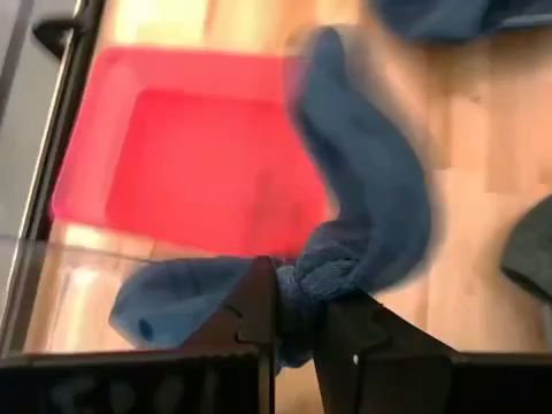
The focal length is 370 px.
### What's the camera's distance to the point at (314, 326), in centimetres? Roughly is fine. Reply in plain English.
Roughly 9 centimeters from the viewpoint.

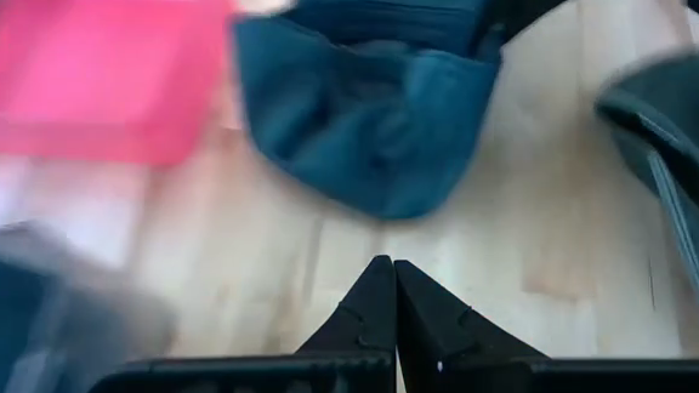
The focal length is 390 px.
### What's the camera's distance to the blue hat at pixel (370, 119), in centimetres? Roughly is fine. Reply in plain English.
Roughly 24 centimeters from the viewpoint.

